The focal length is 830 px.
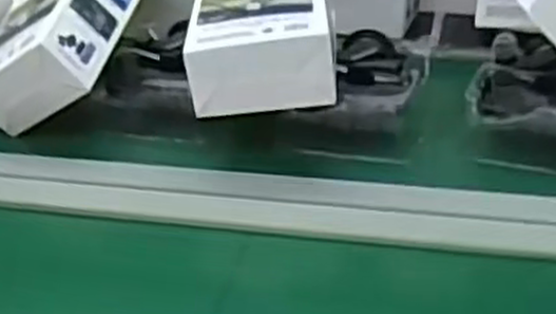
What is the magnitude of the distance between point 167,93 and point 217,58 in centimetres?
13.8

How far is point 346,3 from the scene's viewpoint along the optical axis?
969mm

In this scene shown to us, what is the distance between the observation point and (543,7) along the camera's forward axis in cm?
79.9

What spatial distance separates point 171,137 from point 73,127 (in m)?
0.11

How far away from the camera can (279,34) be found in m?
0.75

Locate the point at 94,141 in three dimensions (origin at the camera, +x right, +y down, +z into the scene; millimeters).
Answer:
(-204, -18, 919)

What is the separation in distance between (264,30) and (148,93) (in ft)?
0.57

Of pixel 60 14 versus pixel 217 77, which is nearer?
pixel 217 77

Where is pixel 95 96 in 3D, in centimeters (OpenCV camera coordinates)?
(-19.6, -6.5, 88.9)

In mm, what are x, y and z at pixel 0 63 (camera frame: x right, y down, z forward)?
(-283, -95, 841)

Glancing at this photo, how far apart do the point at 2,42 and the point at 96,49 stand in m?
0.10

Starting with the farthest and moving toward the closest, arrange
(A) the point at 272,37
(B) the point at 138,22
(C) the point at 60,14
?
1. (B) the point at 138,22
2. (C) the point at 60,14
3. (A) the point at 272,37

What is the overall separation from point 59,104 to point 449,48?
1.587ft

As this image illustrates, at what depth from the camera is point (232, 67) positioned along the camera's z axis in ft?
2.47

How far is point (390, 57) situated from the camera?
0.91 meters

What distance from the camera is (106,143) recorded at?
36.20 inches

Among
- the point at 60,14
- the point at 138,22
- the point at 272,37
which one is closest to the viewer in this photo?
the point at 272,37

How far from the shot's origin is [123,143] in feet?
3.01

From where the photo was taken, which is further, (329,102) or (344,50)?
(344,50)

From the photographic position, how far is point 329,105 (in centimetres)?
77.5

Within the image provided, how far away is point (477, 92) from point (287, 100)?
0.18m

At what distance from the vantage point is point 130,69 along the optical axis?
0.94 meters
